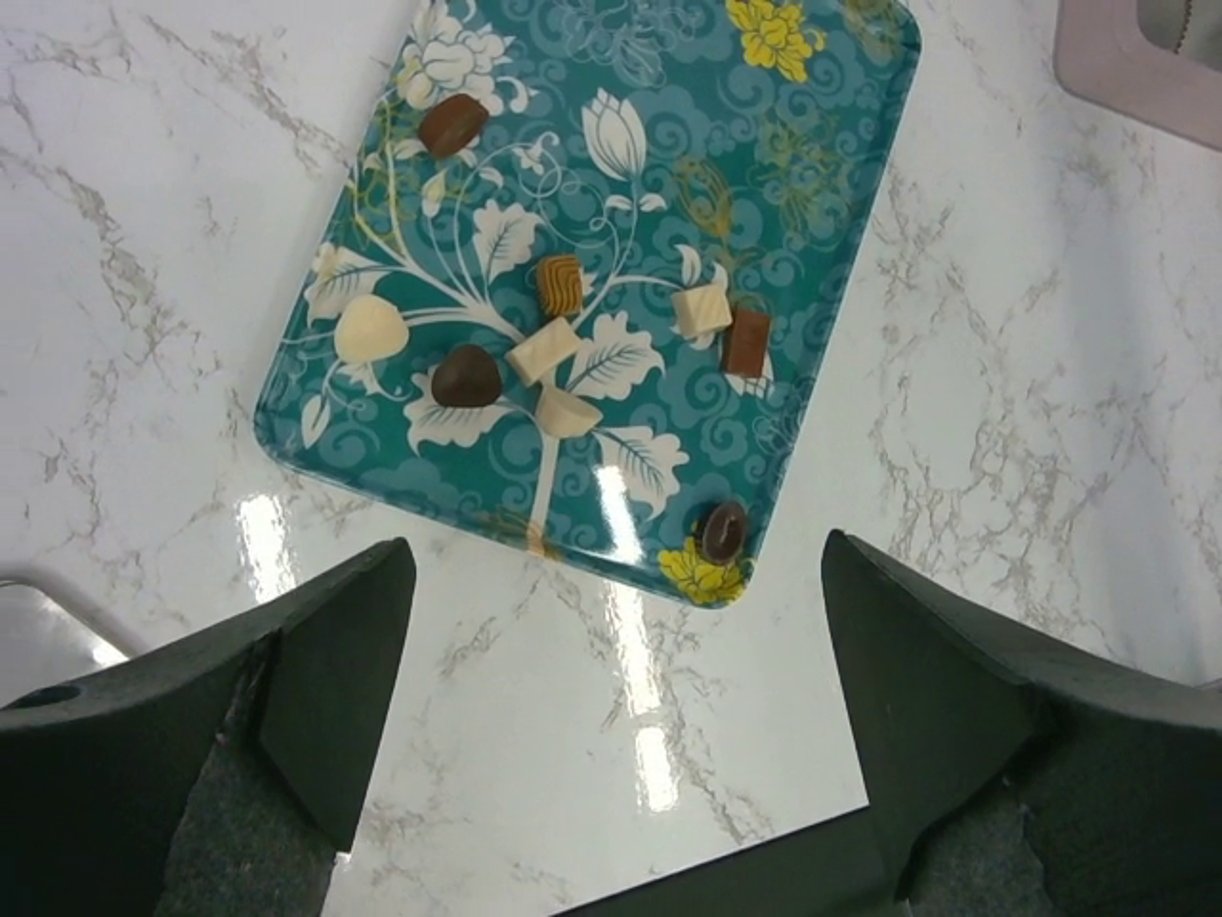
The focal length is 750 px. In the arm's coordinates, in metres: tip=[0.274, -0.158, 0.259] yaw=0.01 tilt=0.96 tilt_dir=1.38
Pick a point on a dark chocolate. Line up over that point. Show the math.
Dark chocolate: pixel (464, 381)
Where the gripper would land: (483, 522)
Offset right in the picture ~ -0.012 m
Offset up in the picture ~ 0.068 m
Picture right, in the arm's axes = (cos(yaw), sin(yaw)) = (cos(0.01), sin(0.01)) = (1.000, 0.010)
Picture up, in the arm's axes = (-sin(yaw), cos(yaw)) = (-0.010, 1.000)
Move = offset right * picture right + offset up * picture up = -0.012 * (1.000, 0.010) + 0.068 * (-0.010, 1.000) = (-0.013, 0.068) m
Target = tip + move = (0.274, -0.158) + (-0.013, 0.068) = (0.261, -0.090) m
Distance to move = sqrt((-0.013)**2 + 0.068**2) = 0.069 m
Lined up to begin with (within 0.02 m)? 0.069 >= 0.02, so no
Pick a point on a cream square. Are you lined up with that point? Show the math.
Cream square: pixel (701, 306)
Where the gripper would land: (483, 522)
Offset right in the picture ~ 0.112 m
Offset up in the picture ~ 0.115 m
Picture right, in the arm's axes = (cos(yaw), sin(yaw)) = (cos(0.01), sin(0.01)) = (1.000, 0.010)
Picture up, in the arm's axes = (-sin(yaw), cos(yaw)) = (-0.010, 1.000)
Move = offset right * picture right + offset up * picture up = 0.112 * (1.000, 0.010) + 0.115 * (-0.010, 1.000) = (0.111, 0.116) m
Target = tip + move = (0.274, -0.158) + (0.111, 0.116) = (0.385, -0.042) m
Distance to move = sqrt(0.111**2 + 0.116**2) = 0.161 m
Lined up (within 0.02 m)? 0.161 >= 0.02, so no
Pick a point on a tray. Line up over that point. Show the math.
Tray: pixel (676, 142)
Where the gripper would land: (483, 522)
Offset right in the picture ~ 0.102 m
Offset up in the picture ~ 0.209 m
Picture right, in the arm's axes = (cos(yaw), sin(yaw)) = (cos(0.01), sin(0.01)) = (1.000, 0.010)
Picture up, in the arm's axes = (-sin(yaw), cos(yaw)) = (-0.010, 1.000)
Move = offset right * picture right + offset up * picture up = 0.102 * (1.000, 0.010) + 0.209 * (-0.010, 1.000) = (0.100, 0.210) m
Target = tip + move = (0.274, -0.158) + (0.100, 0.210) = (0.374, 0.052) m
Distance to move = sqrt(0.100**2 + 0.210**2) = 0.233 m
Lined up to begin with (within 0.02 m)? 0.233 >= 0.02, so no
